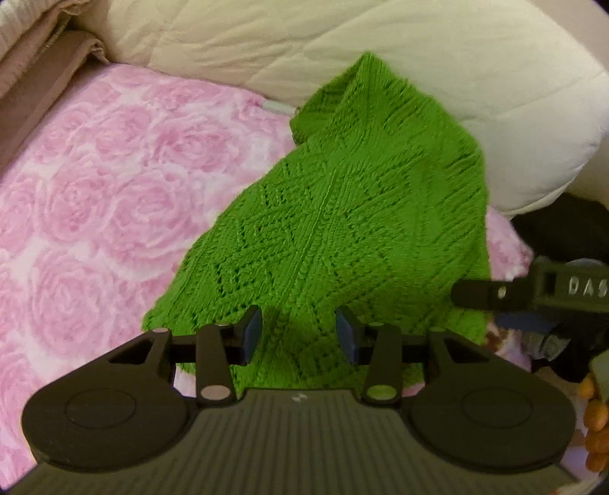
> Measure the pink rose-patterned blanket at (95,198) to the green knitted garment at (343,213), straight line. Give it in centimeters.
26.4 cm
> Measure point (253,284) to point (184,292), straight line. Give it in centimeters.
5.8 cm
> Measure point (252,168) to point (502,240), straight line. Give it in centimeters.
34.6 cm
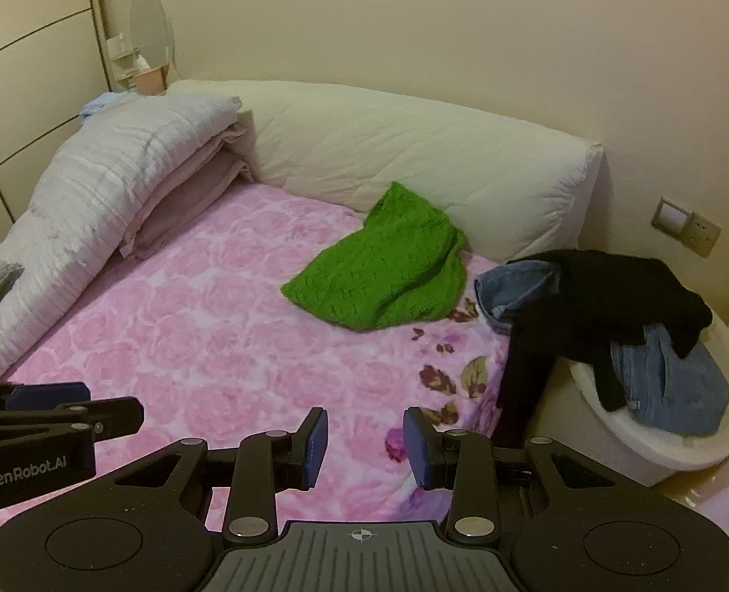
> Measure the mauve blanket at (181,209) to the long cream bolster at (413,147), straight line. Give it in centimeters.
63.2 cm
> Measure the folded striped quilt at (104,209) to the black garment at (604,302), straight line. Give it in centimeters.
104.4 cm
> Measure point (195,222) to point (253,214), straight line. Give it in centimeters.
16.6 cm
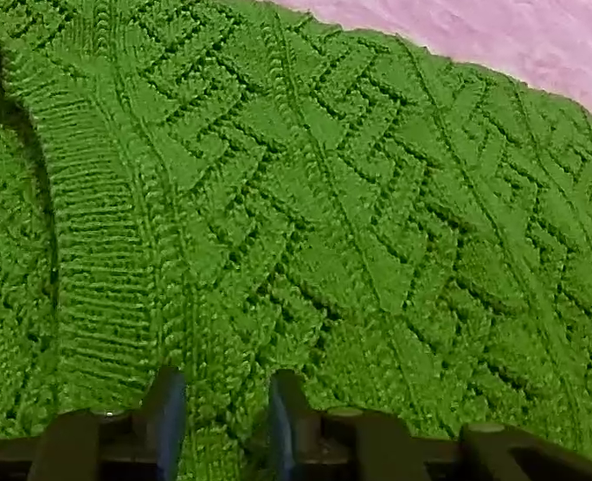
> Measure point (401,432) to point (476,209), straight line. Give it in centimeters.
16.6 cm
> Measure point (527,227) to point (546,408), straight line. Give it in centimeters.
8.6 cm
> Measure point (324,105) to point (522,410), straight line. Give it in centimeters.
13.9 cm
